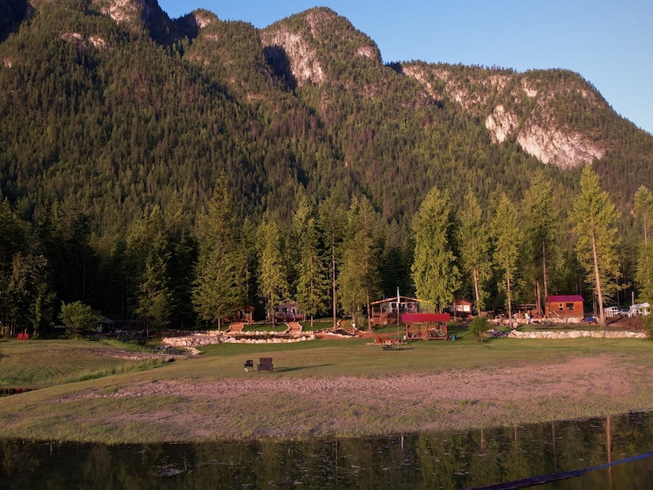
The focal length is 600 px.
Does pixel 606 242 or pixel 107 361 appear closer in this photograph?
pixel 107 361

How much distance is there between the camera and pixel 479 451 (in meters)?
21.0

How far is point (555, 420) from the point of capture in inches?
1044

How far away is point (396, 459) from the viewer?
1992 centimetres

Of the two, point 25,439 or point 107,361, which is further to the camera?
point 107,361

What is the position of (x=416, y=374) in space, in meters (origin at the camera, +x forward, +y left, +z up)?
(36.27, -5.29, -7.70)

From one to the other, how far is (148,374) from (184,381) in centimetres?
498

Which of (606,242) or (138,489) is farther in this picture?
(606,242)

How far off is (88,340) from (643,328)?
59.6 m

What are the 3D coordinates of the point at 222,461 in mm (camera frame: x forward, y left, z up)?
(19590, 3466, -7192)

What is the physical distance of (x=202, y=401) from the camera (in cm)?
2835

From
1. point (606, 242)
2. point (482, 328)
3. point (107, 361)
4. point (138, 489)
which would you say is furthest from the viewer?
point (606, 242)

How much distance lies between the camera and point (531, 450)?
70.0 feet

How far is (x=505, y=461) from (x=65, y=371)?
1361 inches

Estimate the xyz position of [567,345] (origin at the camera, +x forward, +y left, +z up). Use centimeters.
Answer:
(5367, -2059, -871)

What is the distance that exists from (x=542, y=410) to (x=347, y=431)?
388 inches

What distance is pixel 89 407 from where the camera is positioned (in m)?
27.4

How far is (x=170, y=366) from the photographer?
146 feet

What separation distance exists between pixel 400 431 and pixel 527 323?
2194 inches

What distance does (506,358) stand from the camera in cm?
4383

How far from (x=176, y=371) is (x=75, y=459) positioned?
19946 mm

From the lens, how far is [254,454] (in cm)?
2059

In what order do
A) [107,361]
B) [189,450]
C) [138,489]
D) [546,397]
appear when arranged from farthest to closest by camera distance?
[107,361], [546,397], [189,450], [138,489]
